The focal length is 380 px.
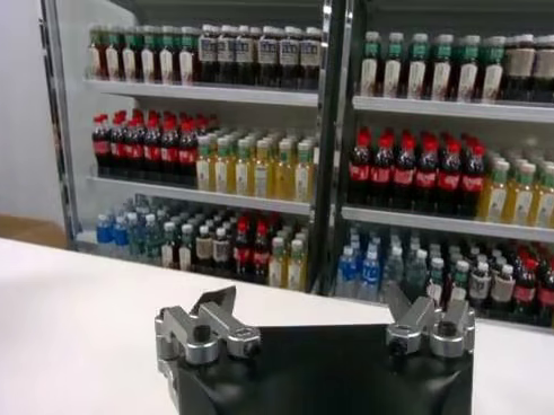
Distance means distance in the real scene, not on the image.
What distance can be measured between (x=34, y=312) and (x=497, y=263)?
1.267 m

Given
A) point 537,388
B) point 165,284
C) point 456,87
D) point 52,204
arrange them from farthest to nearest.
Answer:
point 52,204 → point 456,87 → point 165,284 → point 537,388

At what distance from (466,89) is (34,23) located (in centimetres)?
216.4

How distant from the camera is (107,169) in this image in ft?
4.870

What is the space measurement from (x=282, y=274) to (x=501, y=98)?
0.918 m

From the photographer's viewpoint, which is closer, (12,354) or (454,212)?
(12,354)

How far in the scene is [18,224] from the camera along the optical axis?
8.207ft

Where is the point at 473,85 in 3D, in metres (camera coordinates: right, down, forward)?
(0.593, -0.369, 1.089)

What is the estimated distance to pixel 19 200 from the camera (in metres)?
2.447

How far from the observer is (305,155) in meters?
1.265

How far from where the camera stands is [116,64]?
4.577 feet

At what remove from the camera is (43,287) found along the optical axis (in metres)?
0.562

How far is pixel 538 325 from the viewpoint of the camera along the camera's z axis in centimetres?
112.9

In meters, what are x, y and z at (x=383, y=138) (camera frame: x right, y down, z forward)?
(0.354, -0.231, 1.227)

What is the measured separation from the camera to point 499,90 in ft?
3.595

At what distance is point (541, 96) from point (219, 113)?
1164 mm

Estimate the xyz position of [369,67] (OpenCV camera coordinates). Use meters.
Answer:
(0.289, -0.437, 1.151)

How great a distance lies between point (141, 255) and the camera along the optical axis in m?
1.497

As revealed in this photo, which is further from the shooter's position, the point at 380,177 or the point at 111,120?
the point at 111,120

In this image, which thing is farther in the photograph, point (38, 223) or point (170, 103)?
point (38, 223)

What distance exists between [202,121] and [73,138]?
1133 millimetres

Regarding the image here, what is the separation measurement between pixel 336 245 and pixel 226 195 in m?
0.422

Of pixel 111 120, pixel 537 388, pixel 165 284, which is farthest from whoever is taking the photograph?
pixel 111 120
